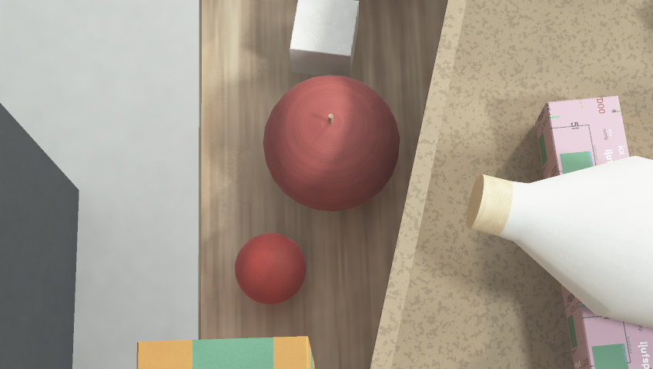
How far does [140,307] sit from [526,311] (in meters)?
1.023

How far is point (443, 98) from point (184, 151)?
1125 millimetres

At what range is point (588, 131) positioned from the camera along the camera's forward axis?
604mm

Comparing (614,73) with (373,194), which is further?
(614,73)

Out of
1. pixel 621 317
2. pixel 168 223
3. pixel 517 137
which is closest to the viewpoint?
pixel 621 317

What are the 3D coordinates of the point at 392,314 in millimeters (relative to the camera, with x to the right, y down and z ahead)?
(32, 64, 496)

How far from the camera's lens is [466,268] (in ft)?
2.035

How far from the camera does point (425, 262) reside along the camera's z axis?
622mm

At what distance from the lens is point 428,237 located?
2.054ft

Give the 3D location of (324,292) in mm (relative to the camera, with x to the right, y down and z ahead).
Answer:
(-1, 67, 620)

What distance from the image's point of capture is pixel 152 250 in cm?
156.9

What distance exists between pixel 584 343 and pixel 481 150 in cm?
14.0

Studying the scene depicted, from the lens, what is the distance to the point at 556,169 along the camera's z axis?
0.601m

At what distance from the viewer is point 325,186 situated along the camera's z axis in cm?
57.6

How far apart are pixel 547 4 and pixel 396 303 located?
27.3cm

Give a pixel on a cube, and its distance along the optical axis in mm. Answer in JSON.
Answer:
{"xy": [324, 37], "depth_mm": 627}

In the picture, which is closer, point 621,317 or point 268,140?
point 621,317

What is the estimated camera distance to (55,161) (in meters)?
1.613
